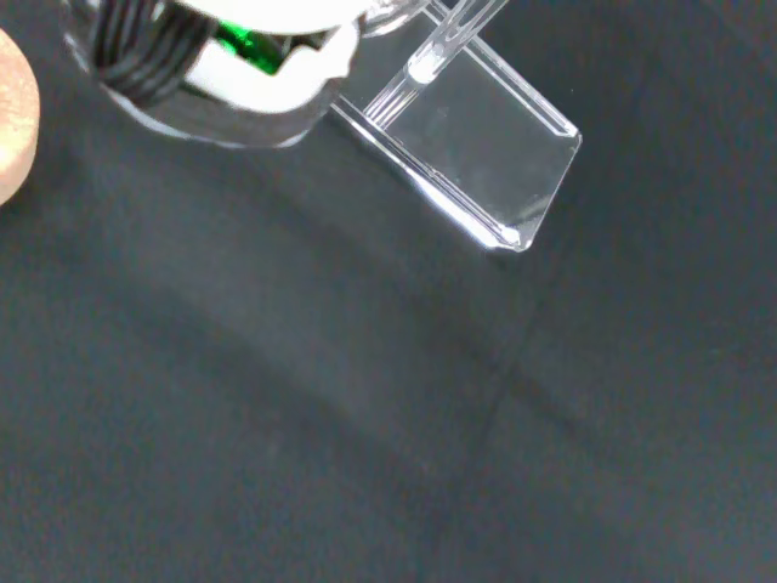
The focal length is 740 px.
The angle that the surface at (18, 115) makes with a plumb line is 84 degrees.
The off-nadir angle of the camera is 32 degrees.
